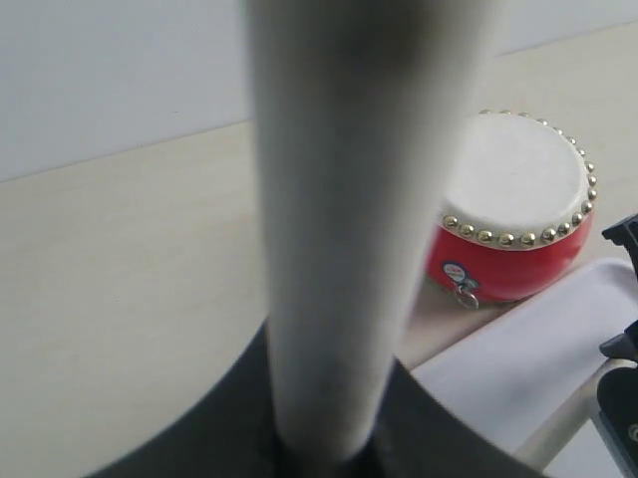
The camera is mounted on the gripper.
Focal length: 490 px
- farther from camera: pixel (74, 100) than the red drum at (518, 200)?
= Yep.
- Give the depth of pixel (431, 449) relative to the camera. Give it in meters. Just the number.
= 0.065
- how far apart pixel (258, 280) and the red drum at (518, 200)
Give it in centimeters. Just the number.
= 23.6
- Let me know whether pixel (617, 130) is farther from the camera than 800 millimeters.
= Nope.
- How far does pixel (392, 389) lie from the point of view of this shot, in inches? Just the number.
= 3.2
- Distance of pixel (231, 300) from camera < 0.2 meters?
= Nope.
